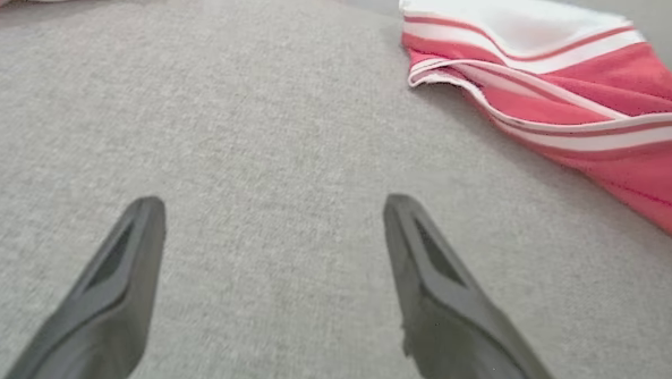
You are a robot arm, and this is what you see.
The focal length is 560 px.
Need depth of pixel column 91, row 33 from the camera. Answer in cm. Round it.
26 cm
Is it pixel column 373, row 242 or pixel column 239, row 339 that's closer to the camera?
Pixel column 239, row 339
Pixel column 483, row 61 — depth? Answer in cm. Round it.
31 cm
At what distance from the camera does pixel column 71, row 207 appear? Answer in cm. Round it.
18 cm
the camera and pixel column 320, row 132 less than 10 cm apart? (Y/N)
N
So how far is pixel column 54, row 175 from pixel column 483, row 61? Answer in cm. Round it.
22 cm
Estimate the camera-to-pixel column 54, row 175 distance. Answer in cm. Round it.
19 cm
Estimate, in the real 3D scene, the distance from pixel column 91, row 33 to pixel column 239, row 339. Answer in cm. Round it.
18 cm
